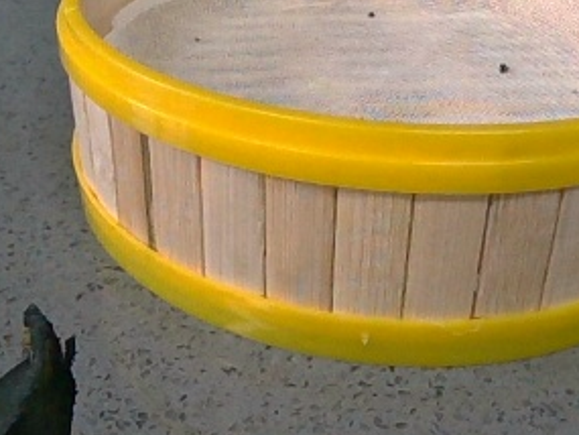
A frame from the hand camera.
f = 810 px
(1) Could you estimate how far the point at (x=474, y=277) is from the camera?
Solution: About 19.7 centimeters.
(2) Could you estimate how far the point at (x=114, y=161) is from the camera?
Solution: About 22.1 centimeters.
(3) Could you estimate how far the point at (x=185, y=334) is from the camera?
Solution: About 22.0 centimeters.
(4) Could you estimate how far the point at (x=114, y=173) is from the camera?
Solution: About 22.4 centimeters.
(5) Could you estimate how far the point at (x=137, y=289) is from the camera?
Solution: About 23.5 centimeters.
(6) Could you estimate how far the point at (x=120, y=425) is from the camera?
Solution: About 19.3 centimeters.
